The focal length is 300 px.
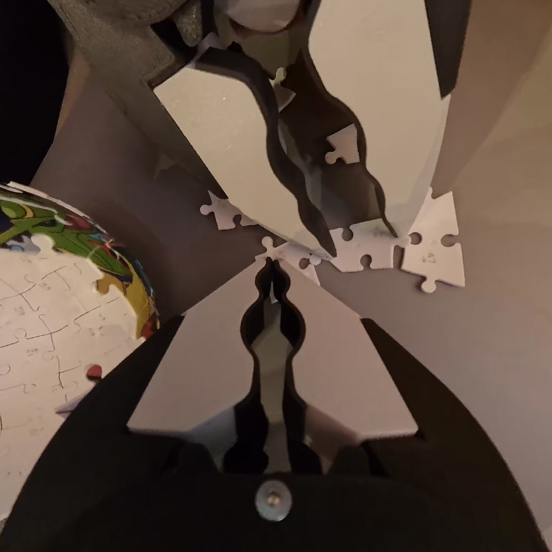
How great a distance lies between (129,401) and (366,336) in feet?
0.212

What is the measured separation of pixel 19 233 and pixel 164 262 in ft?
0.299

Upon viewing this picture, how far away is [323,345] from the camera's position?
0.279ft

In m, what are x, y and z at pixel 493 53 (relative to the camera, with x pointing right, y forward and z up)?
(0.094, 0.138, 0.096)

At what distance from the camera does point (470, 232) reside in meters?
0.134

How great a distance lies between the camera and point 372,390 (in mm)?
72

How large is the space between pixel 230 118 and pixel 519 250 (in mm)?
125

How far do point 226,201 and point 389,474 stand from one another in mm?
147

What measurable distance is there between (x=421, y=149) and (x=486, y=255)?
0.064 metres

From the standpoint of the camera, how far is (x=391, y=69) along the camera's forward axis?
8.3 centimetres

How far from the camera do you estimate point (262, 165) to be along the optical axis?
0.344 ft

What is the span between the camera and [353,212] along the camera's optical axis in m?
0.150

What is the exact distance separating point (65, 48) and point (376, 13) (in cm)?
25.4

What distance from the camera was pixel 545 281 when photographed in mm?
124

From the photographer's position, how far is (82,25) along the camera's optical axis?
0.082 meters

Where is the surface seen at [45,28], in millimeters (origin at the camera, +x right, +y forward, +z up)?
(-157, 215, 168)

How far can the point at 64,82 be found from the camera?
0.227 meters

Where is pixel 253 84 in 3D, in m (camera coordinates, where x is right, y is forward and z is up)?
(-0.006, 0.088, 0.053)
